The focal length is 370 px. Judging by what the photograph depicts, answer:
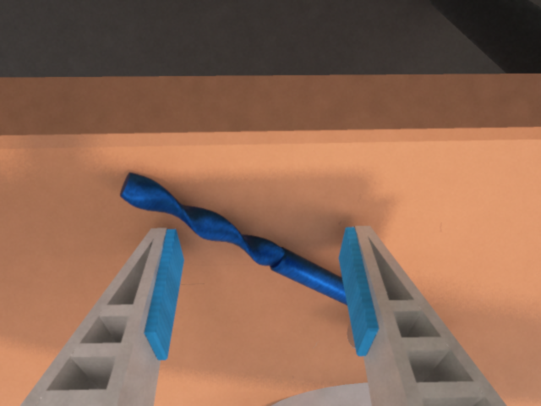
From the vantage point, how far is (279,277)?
11.8 cm

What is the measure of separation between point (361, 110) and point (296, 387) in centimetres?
15.5

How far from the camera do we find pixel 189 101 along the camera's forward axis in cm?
8.9

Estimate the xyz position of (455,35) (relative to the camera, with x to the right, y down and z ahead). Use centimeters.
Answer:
(41.5, -37.6, 83.7)

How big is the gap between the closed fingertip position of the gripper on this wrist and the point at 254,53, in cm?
81.7

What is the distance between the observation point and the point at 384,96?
0.093 meters

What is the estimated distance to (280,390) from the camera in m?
0.192

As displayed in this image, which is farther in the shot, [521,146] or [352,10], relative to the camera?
[352,10]

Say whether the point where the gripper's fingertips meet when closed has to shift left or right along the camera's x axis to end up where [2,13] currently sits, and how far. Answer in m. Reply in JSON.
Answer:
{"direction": "left", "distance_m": 0.537}

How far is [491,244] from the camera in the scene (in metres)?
0.112

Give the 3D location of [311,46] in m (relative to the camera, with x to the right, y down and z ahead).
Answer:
(0.092, -0.350, 0.836)

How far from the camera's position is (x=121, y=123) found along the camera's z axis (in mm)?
82

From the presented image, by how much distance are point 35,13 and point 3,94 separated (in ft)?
2.819

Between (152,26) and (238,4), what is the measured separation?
188mm

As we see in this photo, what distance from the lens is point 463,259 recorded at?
0.117 m

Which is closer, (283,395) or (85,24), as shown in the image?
(283,395)

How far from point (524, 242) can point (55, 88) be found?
138mm

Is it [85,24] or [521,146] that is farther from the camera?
[85,24]

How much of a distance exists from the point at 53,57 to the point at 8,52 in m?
0.090

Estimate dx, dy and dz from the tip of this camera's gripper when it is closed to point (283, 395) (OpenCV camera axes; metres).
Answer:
(0.009, 0.091, 0.097)

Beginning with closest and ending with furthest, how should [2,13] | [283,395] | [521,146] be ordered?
1. [521,146]
2. [283,395]
3. [2,13]

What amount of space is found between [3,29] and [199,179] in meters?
0.939

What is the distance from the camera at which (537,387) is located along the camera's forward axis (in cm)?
21.4

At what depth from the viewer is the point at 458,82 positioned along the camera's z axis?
99mm

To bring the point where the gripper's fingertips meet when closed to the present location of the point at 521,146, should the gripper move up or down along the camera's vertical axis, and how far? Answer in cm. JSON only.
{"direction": "up", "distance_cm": 2.4}

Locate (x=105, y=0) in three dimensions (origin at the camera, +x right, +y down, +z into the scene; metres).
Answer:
(-0.331, -0.405, 0.745)

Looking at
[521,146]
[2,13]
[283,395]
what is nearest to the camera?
[521,146]
